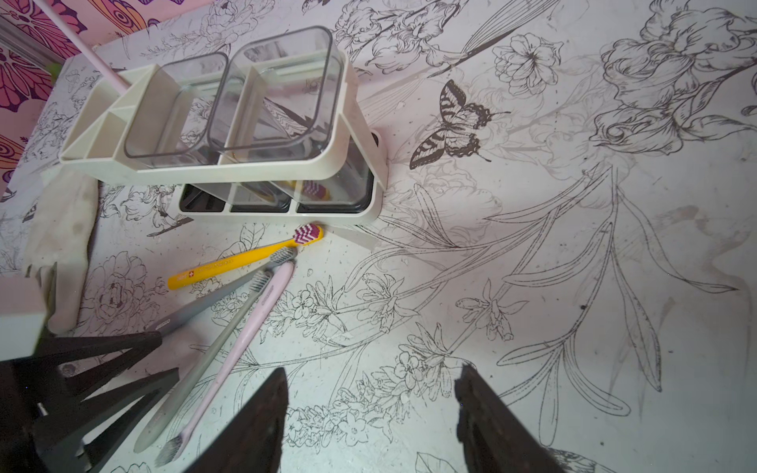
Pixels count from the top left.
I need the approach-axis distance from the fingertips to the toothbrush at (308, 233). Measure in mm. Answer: 146
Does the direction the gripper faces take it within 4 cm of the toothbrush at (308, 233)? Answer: no
